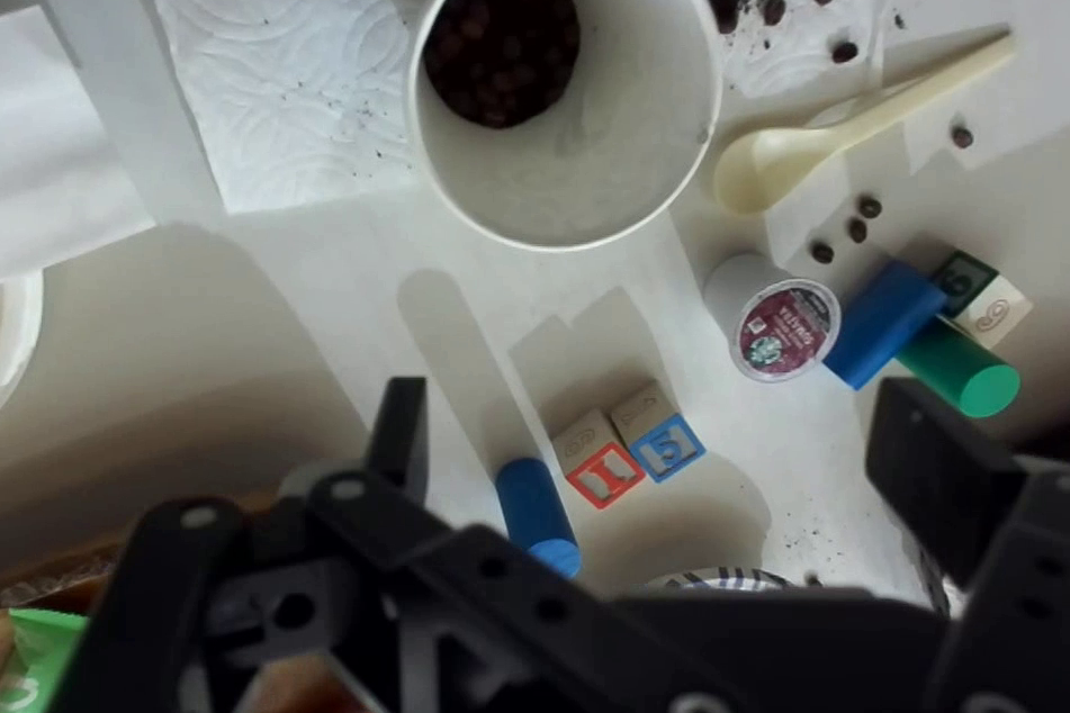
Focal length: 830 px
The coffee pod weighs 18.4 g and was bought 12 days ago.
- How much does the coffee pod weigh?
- The coffee pod weighs 18.4 g.
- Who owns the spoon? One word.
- Unknown
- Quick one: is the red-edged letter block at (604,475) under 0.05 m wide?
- yes
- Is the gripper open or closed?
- The gripper is open.
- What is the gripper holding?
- The gripper isn't holding anything.
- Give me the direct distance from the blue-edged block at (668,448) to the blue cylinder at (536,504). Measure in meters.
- 0.068 m
